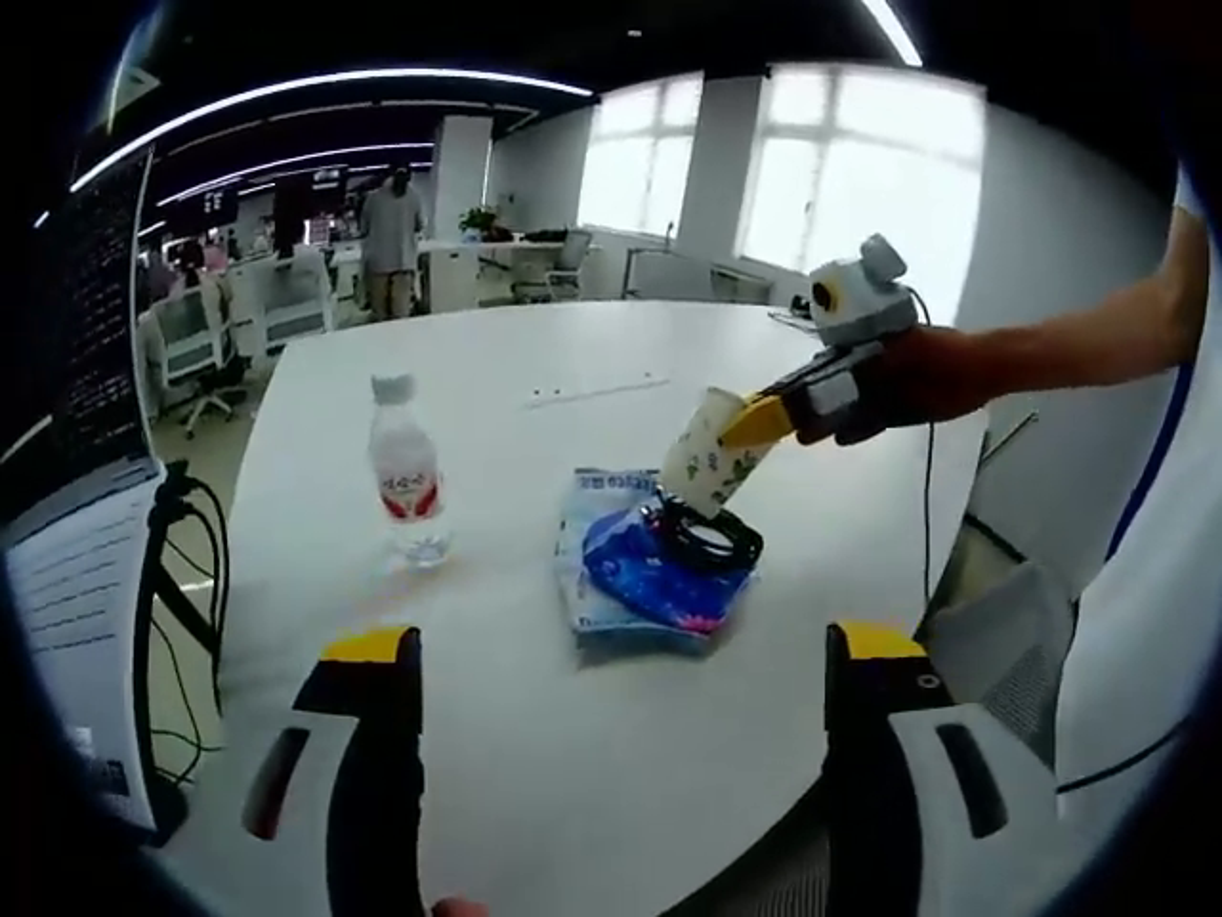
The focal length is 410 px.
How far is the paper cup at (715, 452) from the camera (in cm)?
28.8
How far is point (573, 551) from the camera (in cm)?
35.0
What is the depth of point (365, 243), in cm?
200.8
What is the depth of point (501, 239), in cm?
305.5
